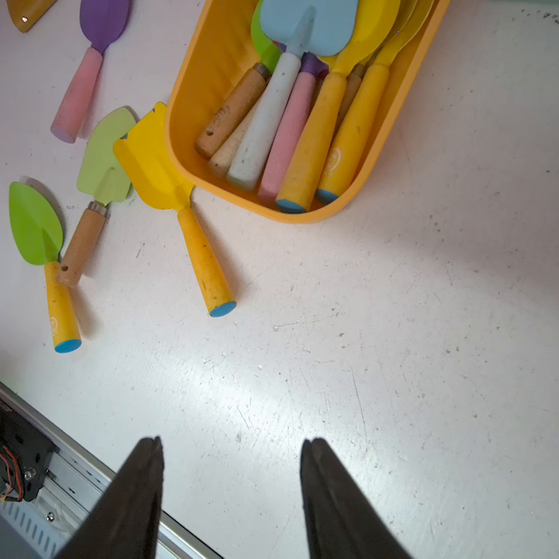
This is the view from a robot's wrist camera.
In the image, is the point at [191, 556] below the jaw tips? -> Yes.
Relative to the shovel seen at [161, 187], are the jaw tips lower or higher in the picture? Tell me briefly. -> The jaw tips are lower in the picture.
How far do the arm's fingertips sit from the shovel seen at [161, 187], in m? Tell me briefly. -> The shovel seen at [161, 187] is 0.284m away.
